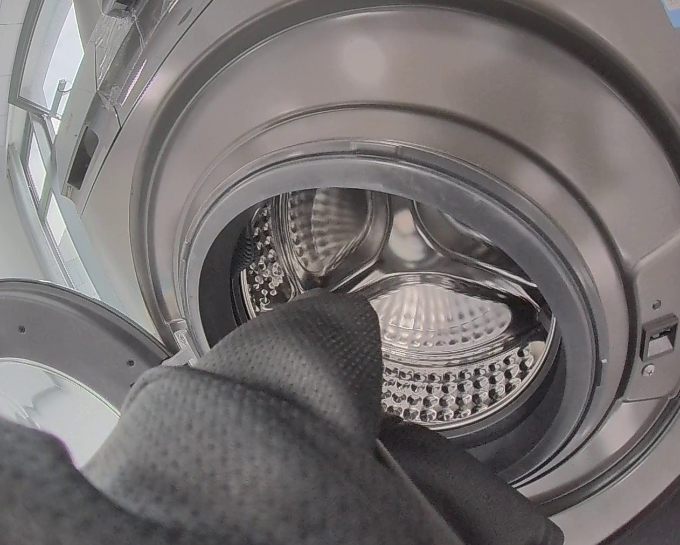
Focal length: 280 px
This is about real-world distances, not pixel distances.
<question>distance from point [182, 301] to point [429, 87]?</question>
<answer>I'd say 10.2 inches.</answer>
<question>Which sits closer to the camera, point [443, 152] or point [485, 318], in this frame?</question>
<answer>Point [443, 152], I think.</answer>
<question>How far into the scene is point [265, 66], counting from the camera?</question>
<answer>Its depth is about 4.7 inches.</answer>
